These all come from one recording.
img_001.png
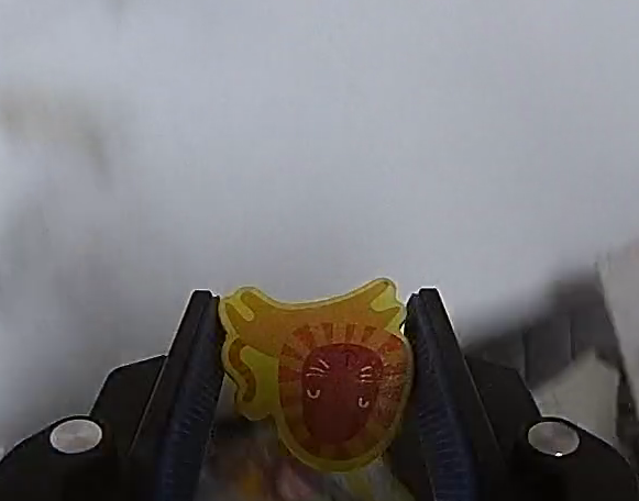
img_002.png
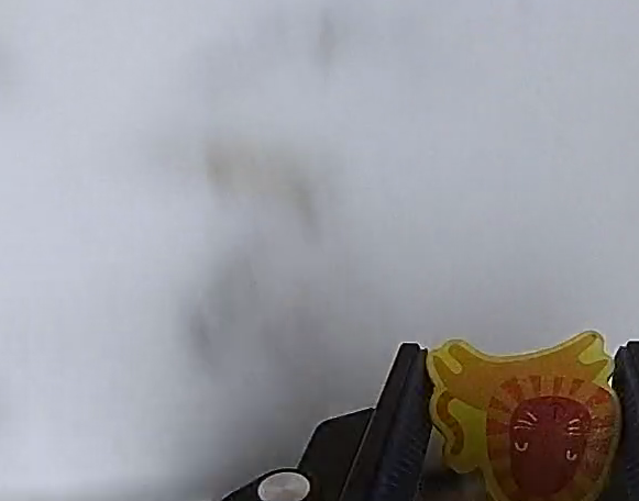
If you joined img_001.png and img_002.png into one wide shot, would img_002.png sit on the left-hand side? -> Yes
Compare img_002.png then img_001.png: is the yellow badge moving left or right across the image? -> Left
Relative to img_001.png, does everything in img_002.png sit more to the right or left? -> Right
